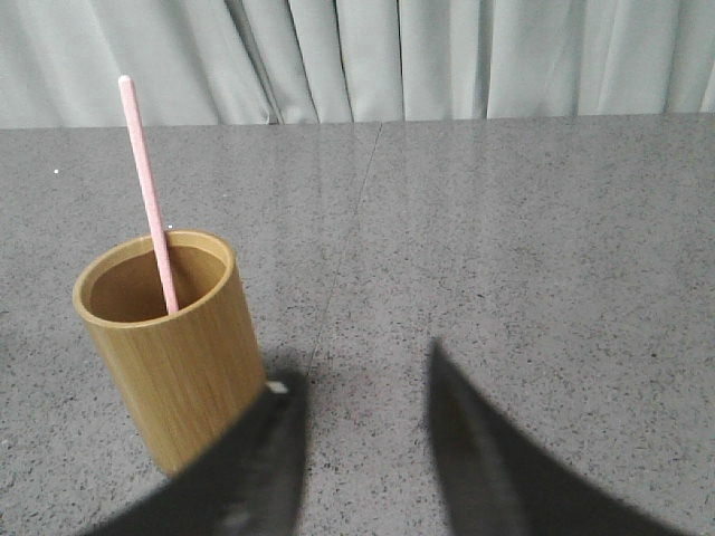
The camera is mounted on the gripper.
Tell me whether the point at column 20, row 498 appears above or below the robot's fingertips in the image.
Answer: In the image, the point at column 20, row 498 is below the robot's fingertips.
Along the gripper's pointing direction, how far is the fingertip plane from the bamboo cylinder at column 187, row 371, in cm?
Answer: The forward distance from the fingertips along the approach axis to the bamboo cylinder at column 187, row 371 is 14.2 cm.
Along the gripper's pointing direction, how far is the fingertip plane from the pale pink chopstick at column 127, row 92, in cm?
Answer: The forward distance from the fingertips along the approach axis to the pale pink chopstick at column 127, row 92 is 20.9 cm.
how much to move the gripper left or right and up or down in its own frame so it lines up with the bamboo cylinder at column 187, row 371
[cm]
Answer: In the gripper's frame, pointing the fingers straight at the bamboo cylinder at column 187, row 371 calls for a shift of 8.8 cm left and 8.2 cm down.
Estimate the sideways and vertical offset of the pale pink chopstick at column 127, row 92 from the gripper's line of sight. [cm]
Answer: Pointing the fingers straight at the pale pink chopstick at column 127, row 92 calls for a shift of 12.5 cm left and 4.8 cm up.
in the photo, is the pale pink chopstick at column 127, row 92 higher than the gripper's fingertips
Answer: Yes.
